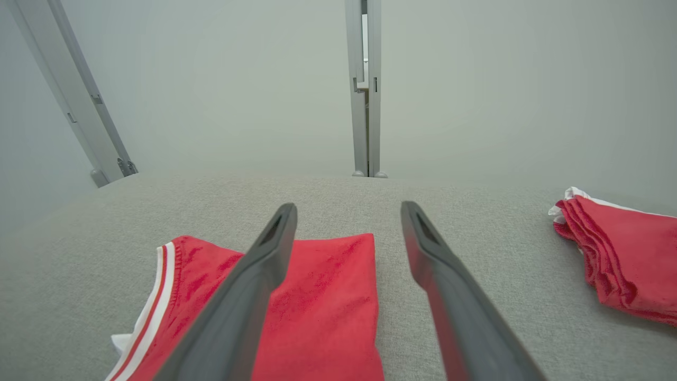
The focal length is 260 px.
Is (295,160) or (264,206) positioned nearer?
(264,206)

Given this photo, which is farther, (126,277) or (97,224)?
(97,224)

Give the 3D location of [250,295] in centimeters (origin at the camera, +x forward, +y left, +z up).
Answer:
(7.0, 2.3, -2.8)

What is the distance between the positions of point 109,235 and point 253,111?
1.729 feet

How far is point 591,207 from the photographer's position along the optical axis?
272 mm

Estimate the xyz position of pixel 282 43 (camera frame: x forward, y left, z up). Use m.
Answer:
(0.671, 0.141, 0.377)

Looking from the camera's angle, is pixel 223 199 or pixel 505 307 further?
pixel 223 199

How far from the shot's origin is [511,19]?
0.52m

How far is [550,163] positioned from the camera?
62.3 cm

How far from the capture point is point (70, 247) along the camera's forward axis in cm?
35.5

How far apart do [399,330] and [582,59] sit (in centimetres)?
67.1

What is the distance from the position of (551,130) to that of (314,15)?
2.026 feet

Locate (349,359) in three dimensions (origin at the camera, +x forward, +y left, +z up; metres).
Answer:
(0.176, -0.009, -0.116)

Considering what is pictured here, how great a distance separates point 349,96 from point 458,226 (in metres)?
0.49

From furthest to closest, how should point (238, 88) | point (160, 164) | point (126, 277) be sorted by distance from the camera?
point (160, 164)
point (238, 88)
point (126, 277)

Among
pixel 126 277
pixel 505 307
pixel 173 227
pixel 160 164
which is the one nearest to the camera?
pixel 505 307

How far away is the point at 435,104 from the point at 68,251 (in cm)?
74.3

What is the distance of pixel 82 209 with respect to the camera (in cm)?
46.7

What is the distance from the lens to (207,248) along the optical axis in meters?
0.28

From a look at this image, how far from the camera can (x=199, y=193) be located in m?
0.46

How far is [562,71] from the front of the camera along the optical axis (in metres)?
0.54

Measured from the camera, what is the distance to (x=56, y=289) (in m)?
0.29

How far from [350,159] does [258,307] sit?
72.4 cm
